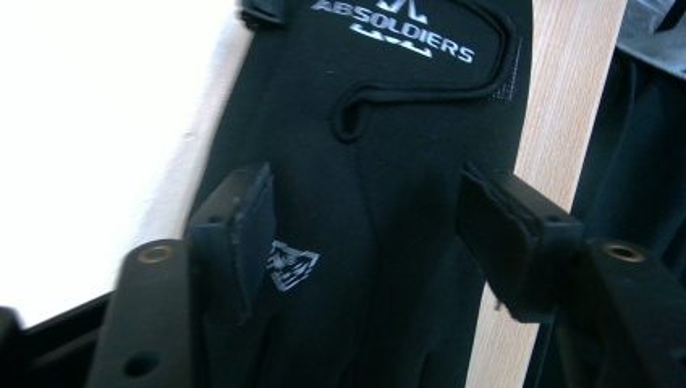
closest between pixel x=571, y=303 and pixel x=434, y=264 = pixel x=571, y=303
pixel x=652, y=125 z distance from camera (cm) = 22
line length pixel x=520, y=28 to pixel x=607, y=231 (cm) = 16
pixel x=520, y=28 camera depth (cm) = 11
